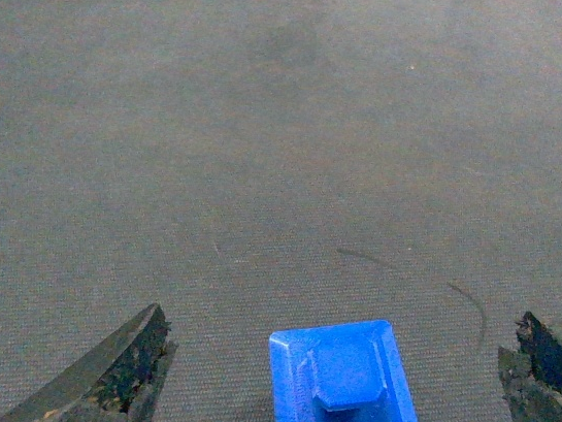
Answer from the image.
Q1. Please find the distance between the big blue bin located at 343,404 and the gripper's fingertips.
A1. Estimated at 1.3in.

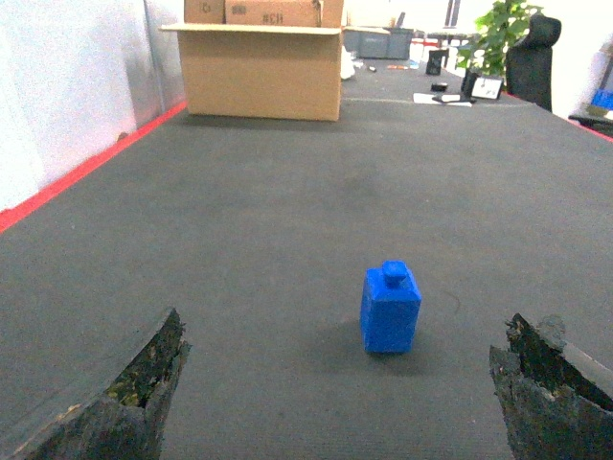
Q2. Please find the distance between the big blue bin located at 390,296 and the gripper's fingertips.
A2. Estimated at 10.1in.

